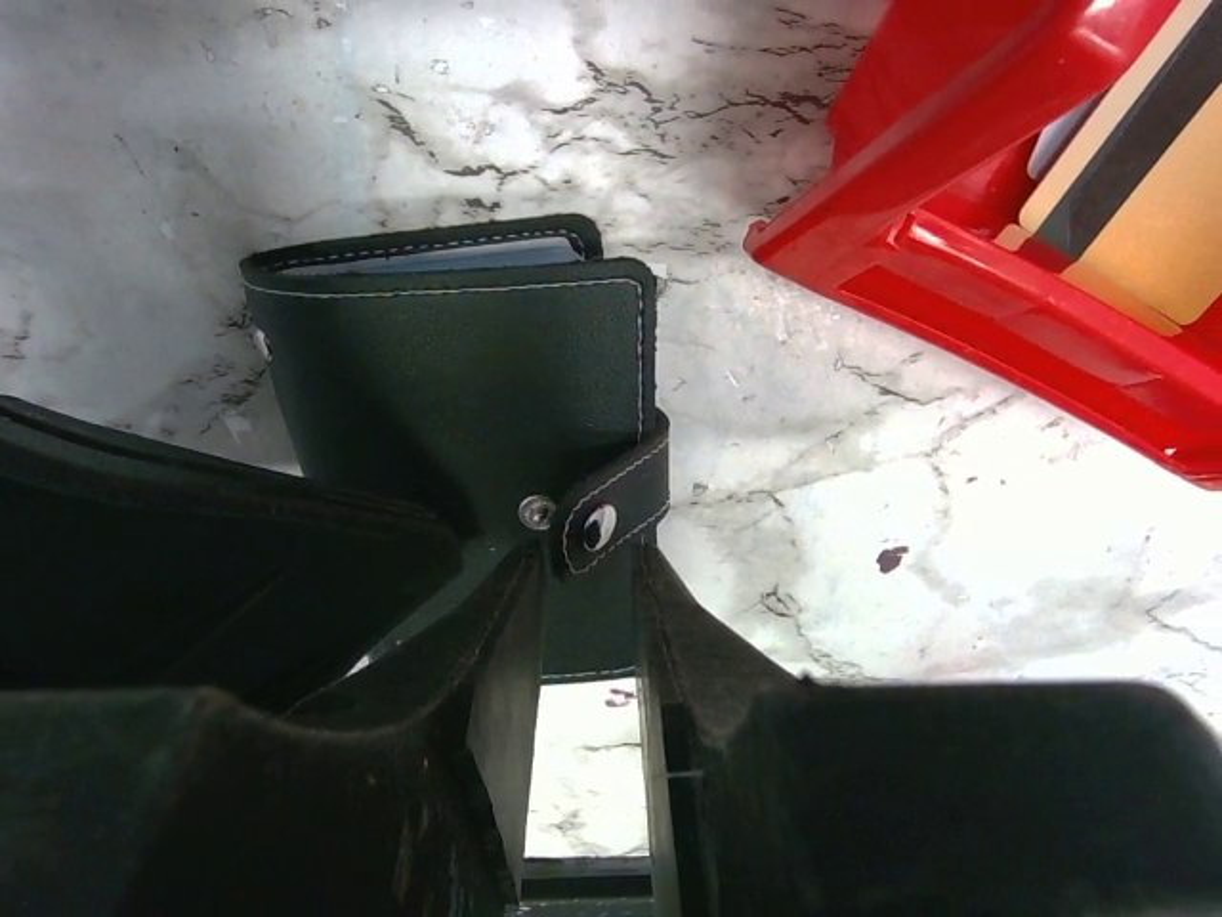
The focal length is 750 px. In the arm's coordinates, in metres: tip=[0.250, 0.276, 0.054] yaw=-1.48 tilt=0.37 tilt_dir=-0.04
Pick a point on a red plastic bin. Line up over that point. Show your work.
Red plastic bin: at (948, 100)
Spot straight below the gripper: (587, 562)
Offset right in the picture: about 0.044 m
Offset up in the picture: about 0.083 m
Picture right, in the arm's axes = (cos(yaw), sin(yaw)) = (cos(-1.48), sin(-1.48)) = (0.091, -0.996)
Picture up, in the arm's axes = (-sin(yaw), cos(yaw)) = (0.996, 0.091)
Move = offset right * picture right + offset up * picture up = 0.044 * (0.091, -0.996) + 0.083 * (0.996, 0.091) = (0.087, -0.036) m
Target = tip + move = (0.250, 0.276) + (0.087, -0.036) = (0.337, 0.240) m
Distance to move = sqrt(0.087^2 + (-0.036)^2) = 0.094 m
Lined up already (within 0.02 m)? 0.094 >= 0.02, so no
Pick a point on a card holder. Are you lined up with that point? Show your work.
Card holder: at (472, 386)
Spot straight below the gripper: (587, 562)
Offset right in the picture: about -0.020 m
Offset up in the picture: about 0.033 m
Picture right, in the arm's axes = (cos(yaw), sin(yaw)) = (cos(-1.48), sin(-1.48)) = (0.091, -0.996)
Picture up, in the arm's axes = (-sin(yaw), cos(yaw)) = (0.996, 0.091)
Move = offset right * picture right + offset up * picture up = -0.020 * (0.091, -0.996) + 0.033 * (0.996, 0.091) = (0.031, 0.023) m
Target = tip + move = (0.250, 0.276) + (0.031, 0.023) = (0.281, 0.299) m
Distance to move = sqrt(0.031^2 + 0.023^2) = 0.039 m
Lined up (within 0.02 m)? 0.039 >= 0.02, so no
